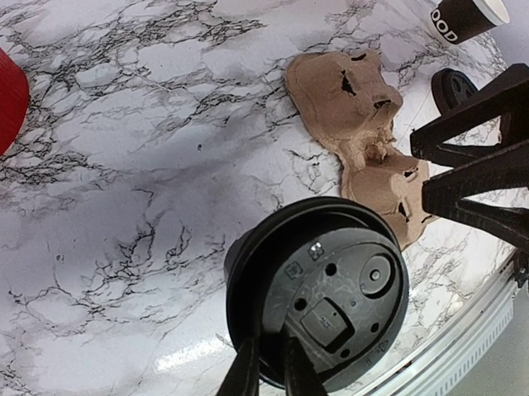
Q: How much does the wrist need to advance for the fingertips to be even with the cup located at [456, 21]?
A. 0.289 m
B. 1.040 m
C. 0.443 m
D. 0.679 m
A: A.
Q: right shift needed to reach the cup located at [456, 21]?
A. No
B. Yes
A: B.
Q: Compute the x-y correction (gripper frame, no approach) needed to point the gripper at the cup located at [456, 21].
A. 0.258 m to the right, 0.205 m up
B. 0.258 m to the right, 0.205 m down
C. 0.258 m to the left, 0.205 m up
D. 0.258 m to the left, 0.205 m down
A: A.
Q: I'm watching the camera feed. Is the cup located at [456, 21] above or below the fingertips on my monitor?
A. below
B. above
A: B.
